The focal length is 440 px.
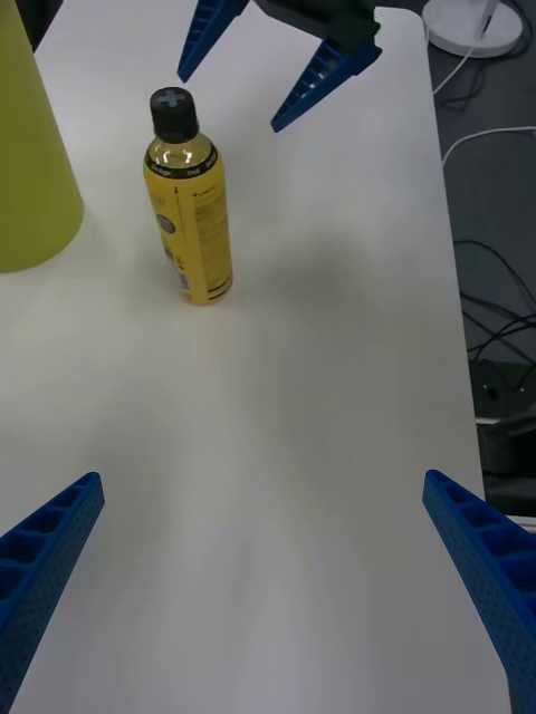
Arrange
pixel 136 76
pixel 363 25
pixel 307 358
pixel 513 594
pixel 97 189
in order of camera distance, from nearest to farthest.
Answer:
pixel 513 594
pixel 363 25
pixel 307 358
pixel 97 189
pixel 136 76

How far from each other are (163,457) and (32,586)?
26.1 centimetres

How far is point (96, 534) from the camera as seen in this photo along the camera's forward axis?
35.4 cm

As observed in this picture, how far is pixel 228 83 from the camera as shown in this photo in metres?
0.61

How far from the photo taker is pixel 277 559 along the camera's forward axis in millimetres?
341

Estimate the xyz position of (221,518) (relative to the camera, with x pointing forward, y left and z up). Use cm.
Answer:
(35.5, 3.6, -12.9)

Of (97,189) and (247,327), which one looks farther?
(97,189)

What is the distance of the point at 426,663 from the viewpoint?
1.024 feet

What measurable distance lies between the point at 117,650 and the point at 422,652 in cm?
22.3

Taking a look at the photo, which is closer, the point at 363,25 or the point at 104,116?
the point at 363,25

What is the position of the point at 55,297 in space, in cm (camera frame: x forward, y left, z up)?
(45.4, 21.9, 6.5)

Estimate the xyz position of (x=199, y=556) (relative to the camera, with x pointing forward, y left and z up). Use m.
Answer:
(0.343, 0.053, -0.155)

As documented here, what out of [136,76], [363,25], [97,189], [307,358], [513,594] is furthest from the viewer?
[136,76]

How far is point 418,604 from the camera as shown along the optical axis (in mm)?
326

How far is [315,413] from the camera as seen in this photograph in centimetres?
38.9

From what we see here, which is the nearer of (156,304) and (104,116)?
(156,304)

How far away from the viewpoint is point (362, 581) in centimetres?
33.4

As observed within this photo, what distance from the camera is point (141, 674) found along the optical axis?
314 mm

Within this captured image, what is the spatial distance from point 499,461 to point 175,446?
49.1 cm

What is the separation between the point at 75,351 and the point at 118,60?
0.50m

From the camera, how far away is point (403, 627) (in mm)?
320

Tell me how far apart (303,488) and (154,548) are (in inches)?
5.03

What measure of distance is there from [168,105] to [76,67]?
505 mm
